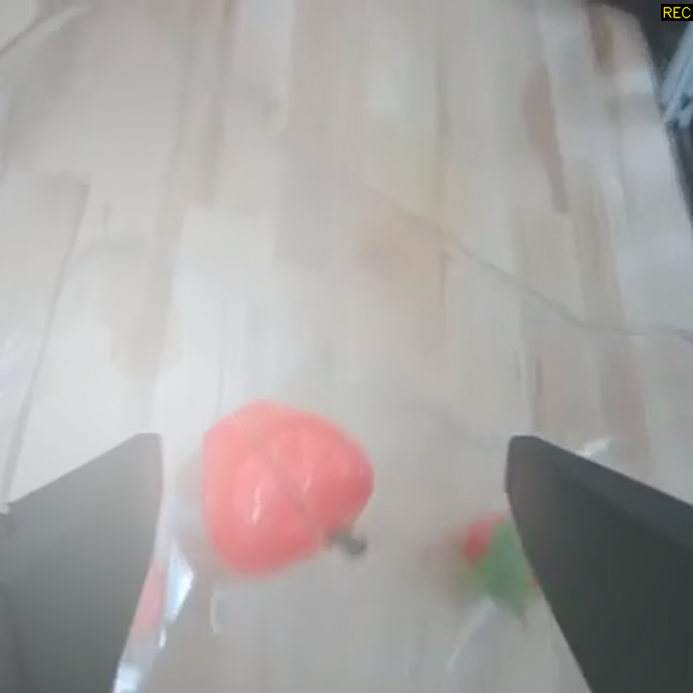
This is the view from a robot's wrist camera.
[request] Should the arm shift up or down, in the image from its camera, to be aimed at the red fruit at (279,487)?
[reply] down
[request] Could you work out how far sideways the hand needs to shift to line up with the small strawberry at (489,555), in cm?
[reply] 7.1 cm to the right
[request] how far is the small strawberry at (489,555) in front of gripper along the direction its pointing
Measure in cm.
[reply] 10.4 cm
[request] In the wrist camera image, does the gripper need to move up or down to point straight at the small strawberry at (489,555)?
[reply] down
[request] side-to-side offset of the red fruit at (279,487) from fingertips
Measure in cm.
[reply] 1.1 cm to the left
